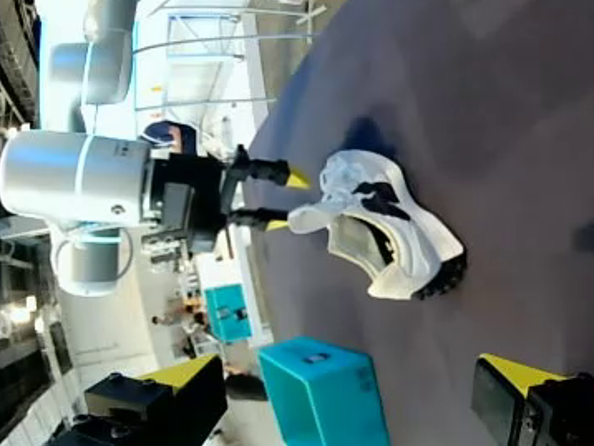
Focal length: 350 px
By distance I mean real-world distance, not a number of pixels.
How much is the distance from the spot at pixel [236, 70] to the spot at pixel [97, 370]?

6.32 m

Which lies at a shorter distance from the camera: the spot at pixel [440, 188] or the spot at pixel [126, 286]?

the spot at pixel [440, 188]

Is the spot at pixel [566, 241] farther from the camera than the spot at pixel [93, 304]? Yes or no?

no

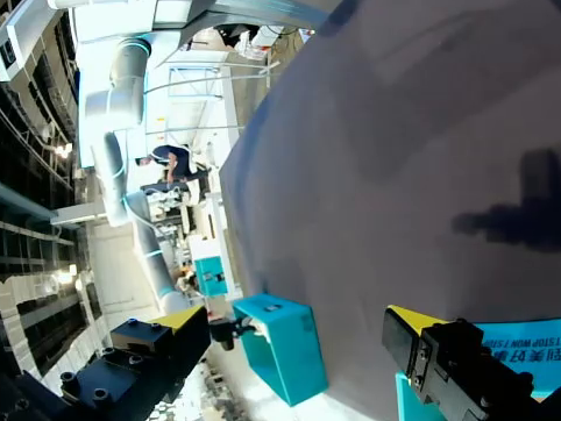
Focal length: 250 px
How much is the distance from the spot at pixel [383, 128] to the spot at pixel [282, 129]?

0.35 m

Which lies at a shorter distance from the camera: the spot at pixel [383, 128] or the spot at pixel [282, 129]?

the spot at pixel [383, 128]

Is the spot at pixel [85, 233] farther from the camera than the spot at pixel [254, 308]? Yes or no?

yes

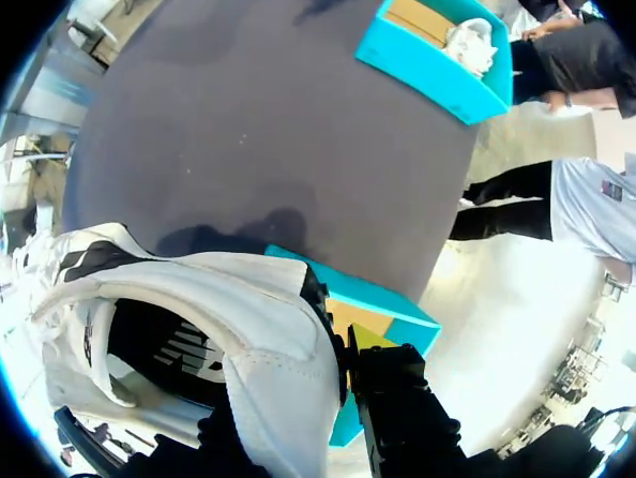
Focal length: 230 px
How much is the distance from the spot at pixel [358, 312] to the spot at pixel [343, 59]?

0.51 m

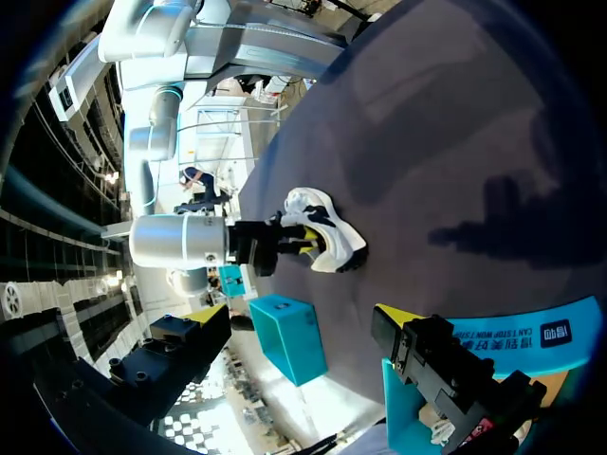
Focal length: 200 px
How much is the distance from the spot at pixel [468, 273] to the spot at pixel [236, 153]?

3.74 m

